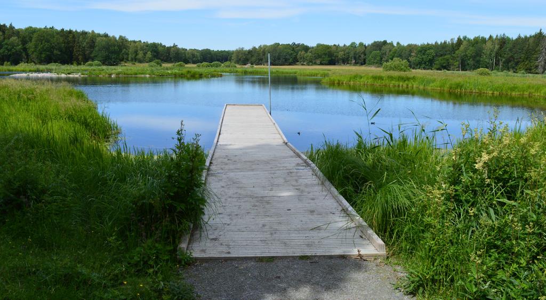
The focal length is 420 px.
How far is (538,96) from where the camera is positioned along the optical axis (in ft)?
82.9

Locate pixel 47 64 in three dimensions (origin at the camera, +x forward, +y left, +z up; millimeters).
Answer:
(78812, 41812, 15834)

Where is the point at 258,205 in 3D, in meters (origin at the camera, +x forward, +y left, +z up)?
(4.68, 0.16, -0.62)

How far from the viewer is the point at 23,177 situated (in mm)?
3961

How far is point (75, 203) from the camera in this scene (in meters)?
4.18

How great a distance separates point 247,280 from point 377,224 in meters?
1.56

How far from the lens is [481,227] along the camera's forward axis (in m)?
3.13

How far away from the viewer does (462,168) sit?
343 cm

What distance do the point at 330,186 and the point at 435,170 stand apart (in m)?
1.26

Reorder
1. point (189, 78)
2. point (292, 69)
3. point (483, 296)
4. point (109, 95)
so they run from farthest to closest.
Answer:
point (292, 69) > point (189, 78) > point (109, 95) > point (483, 296)

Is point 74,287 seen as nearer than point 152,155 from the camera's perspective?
Yes

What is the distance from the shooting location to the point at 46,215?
383 centimetres

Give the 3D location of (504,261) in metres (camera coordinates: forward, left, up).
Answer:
(2.85, -1.55, -0.75)

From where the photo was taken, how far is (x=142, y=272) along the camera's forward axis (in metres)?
3.20

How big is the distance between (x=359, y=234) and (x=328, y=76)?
41.6 m

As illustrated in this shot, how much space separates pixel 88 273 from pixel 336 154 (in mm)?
3988

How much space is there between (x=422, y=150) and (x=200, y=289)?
4136mm

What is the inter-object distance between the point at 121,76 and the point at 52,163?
5000 centimetres

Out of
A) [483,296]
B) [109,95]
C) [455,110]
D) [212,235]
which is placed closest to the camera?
[483,296]

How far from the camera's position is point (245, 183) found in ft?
18.2

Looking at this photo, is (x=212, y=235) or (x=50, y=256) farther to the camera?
(x=212, y=235)

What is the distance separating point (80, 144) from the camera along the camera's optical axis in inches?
266

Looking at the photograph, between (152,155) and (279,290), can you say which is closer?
(279,290)
